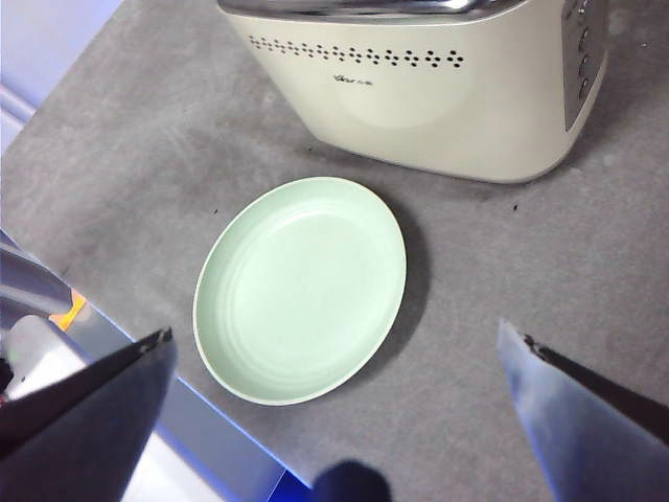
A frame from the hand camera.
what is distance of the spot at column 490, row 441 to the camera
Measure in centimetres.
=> roughly 30.2 cm
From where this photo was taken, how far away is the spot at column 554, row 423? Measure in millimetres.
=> roughly 107 mm
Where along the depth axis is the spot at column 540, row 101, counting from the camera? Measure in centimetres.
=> roughly 28.3 cm
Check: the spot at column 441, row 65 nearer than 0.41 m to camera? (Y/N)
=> Y
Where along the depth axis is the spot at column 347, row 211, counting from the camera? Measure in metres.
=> roughly 0.409 m
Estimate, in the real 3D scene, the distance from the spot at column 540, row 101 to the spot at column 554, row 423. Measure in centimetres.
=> roughly 22.8 cm
